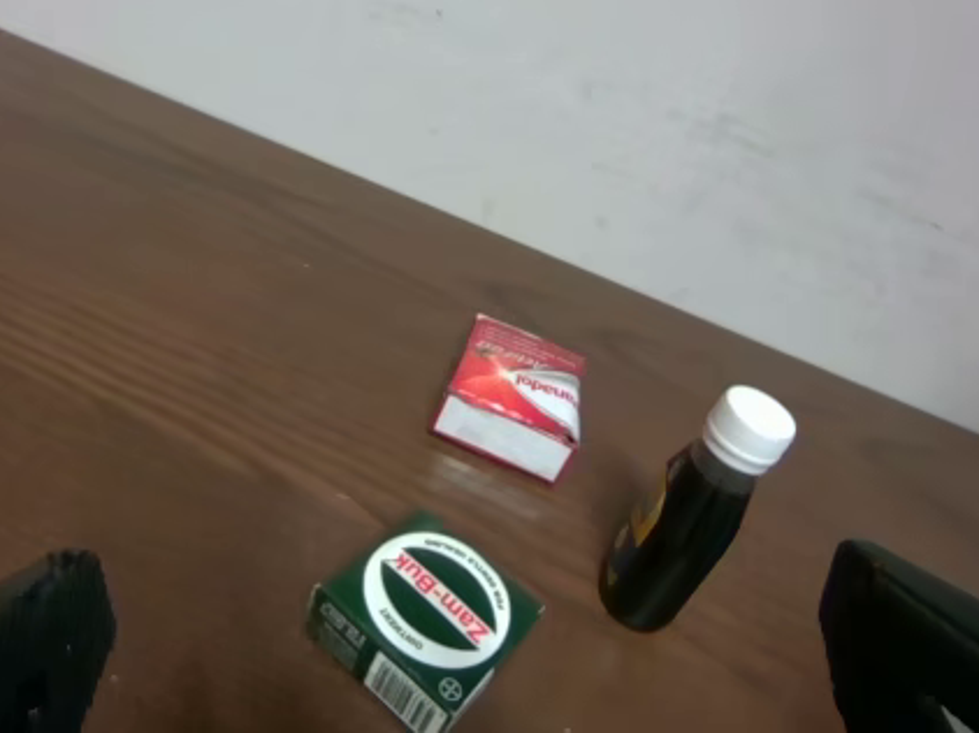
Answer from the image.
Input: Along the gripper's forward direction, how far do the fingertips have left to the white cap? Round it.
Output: 16 cm
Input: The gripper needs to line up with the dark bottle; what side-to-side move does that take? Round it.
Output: 9 cm to the right
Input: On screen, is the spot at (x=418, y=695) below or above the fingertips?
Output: below
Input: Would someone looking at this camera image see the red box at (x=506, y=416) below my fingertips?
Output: no
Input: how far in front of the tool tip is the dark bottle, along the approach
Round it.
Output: 16 cm
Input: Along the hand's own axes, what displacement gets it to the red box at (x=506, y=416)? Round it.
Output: 3 cm to the right / 13 cm down / 24 cm forward
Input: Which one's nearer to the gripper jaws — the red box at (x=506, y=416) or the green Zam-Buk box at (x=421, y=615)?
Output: the green Zam-Buk box
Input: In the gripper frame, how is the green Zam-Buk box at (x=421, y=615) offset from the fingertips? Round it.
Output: 1 cm to the left / 13 cm down / 12 cm forward
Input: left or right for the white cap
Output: right
